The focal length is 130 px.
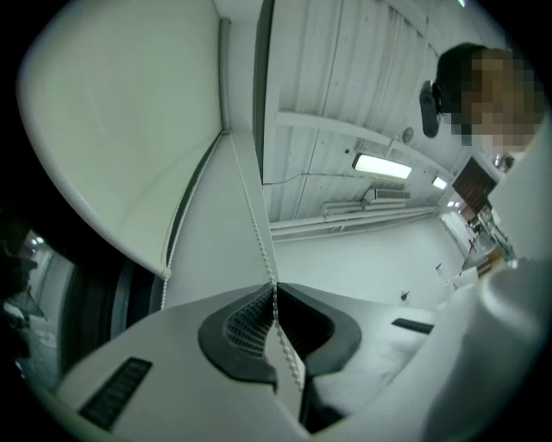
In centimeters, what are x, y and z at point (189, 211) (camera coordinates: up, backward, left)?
(2.6, -33.2, 24.8)

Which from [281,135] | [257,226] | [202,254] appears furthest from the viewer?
[281,135]

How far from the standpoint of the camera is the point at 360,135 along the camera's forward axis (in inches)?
42.80

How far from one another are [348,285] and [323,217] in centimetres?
117.1

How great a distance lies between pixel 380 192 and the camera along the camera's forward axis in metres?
1.873

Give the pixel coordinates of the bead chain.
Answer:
[249,198]

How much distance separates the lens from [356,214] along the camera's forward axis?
197.4 centimetres

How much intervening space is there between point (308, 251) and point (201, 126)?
205.3 centimetres

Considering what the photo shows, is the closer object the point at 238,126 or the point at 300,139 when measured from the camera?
the point at 238,126

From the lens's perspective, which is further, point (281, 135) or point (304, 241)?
point (304, 241)

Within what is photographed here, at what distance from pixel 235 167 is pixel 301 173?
130.2cm

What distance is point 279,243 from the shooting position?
2093mm

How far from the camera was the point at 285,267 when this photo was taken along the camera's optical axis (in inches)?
75.55

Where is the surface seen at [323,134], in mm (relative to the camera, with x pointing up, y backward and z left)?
(976, -1258, -537)

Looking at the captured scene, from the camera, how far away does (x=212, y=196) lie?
0.379m

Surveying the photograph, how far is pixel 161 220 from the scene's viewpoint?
8.70 inches

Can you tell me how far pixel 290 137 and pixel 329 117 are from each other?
48.5 centimetres

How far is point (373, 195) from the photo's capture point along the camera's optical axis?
188.8 cm
